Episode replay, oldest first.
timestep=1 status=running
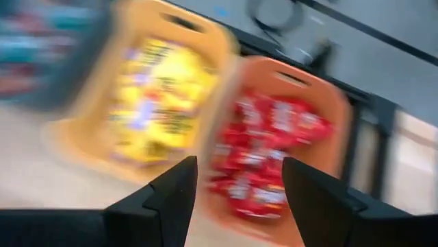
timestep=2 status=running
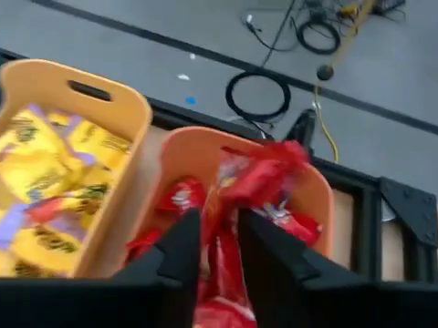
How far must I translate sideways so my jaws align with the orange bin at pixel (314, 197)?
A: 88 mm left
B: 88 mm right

B

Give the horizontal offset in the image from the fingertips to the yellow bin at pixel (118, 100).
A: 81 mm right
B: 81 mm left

B

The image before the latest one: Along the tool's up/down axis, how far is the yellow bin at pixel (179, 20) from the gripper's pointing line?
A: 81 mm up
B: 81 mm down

A

